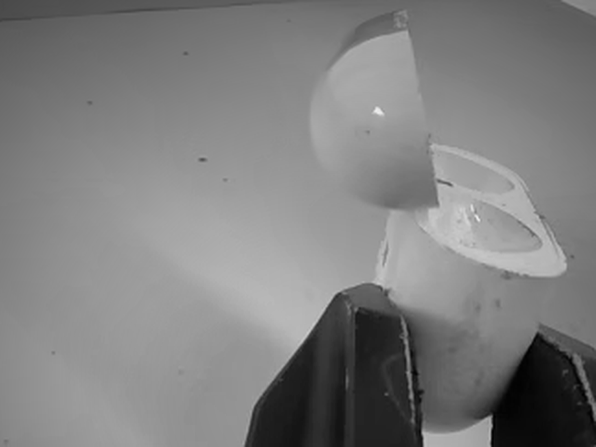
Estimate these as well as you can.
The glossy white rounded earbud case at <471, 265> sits 0.074m from the camera.
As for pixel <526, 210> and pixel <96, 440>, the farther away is pixel <96, 440>.
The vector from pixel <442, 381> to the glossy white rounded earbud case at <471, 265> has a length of 0.015m.
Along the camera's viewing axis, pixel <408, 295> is 0.080m out.
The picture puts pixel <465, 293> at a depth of 0.075m.
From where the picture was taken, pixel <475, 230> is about 0.082m away.
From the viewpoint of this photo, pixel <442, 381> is 0.080m away.
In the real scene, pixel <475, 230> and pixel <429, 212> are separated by 0.006m, point to point.
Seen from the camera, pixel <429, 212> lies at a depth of 0.082m.
